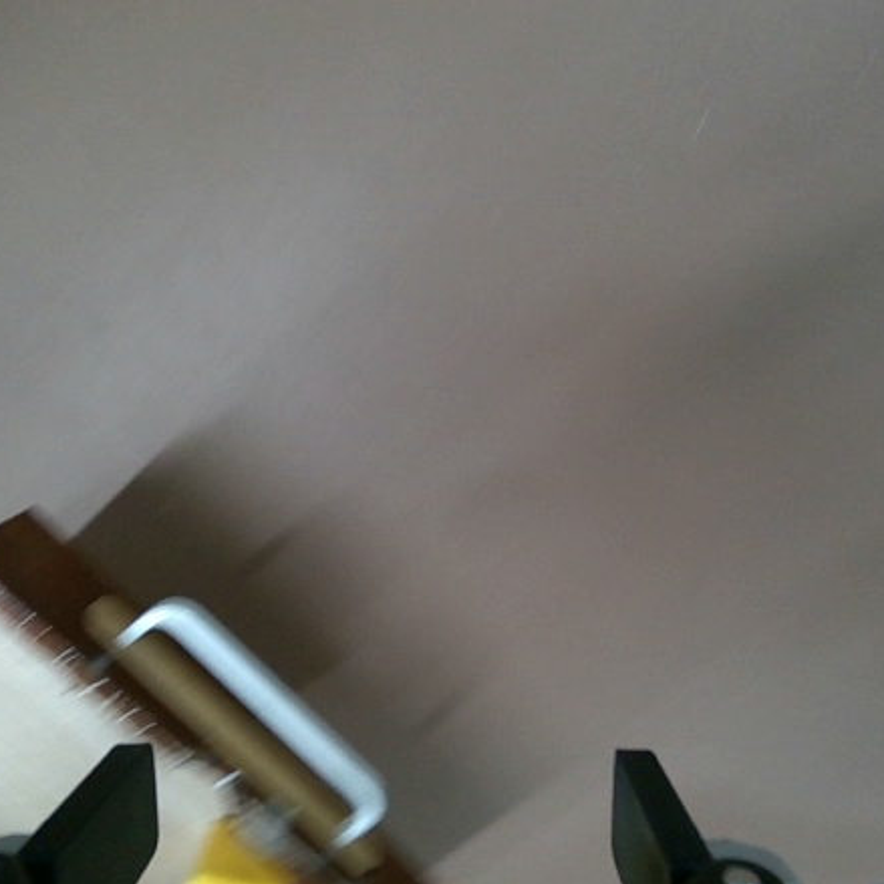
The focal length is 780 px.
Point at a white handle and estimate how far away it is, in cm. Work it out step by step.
Location: (182, 619)
Opposite edges: (145, 613), (375, 826)
Apparent size = sqrt((375 - 145)^2 + (826 - 613)^2) = 313 px
Physical size: about 16.5 cm
Distance from the camera = focal length * physical size / apparent size = 780 * 16.5 / 313 = 41.1 cm
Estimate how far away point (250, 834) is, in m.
0.39
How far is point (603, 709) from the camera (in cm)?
55.6
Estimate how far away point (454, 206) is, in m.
0.47
